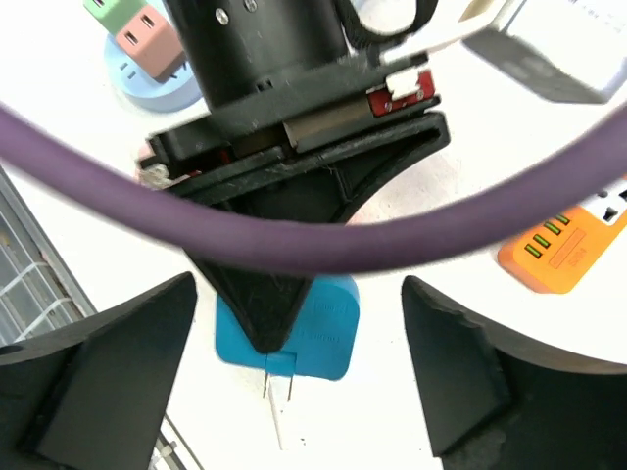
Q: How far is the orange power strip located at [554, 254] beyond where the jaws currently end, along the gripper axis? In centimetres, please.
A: Around 8.4 centimetres forward.
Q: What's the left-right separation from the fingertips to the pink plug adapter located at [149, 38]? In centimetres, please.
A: Best guess: 12.1 centimetres to the left.
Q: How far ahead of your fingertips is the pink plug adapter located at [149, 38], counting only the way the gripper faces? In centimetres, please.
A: Still 22.1 centimetres.
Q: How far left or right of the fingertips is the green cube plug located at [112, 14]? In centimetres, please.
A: 15.6 centimetres to the left.
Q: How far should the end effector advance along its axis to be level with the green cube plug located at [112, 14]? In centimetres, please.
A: 24.8 centimetres forward.
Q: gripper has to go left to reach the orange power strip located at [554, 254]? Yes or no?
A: No.
